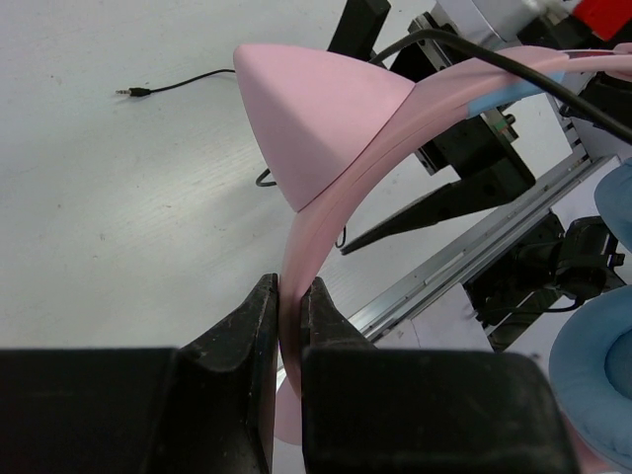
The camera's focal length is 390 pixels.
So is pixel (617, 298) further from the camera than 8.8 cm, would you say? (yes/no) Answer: Yes.
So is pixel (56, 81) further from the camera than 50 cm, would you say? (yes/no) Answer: No.
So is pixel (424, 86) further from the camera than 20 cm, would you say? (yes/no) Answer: No.
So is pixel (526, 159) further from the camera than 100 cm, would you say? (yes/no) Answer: No.
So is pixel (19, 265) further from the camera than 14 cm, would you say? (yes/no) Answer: Yes.
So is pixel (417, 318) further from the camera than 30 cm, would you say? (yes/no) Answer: Yes.
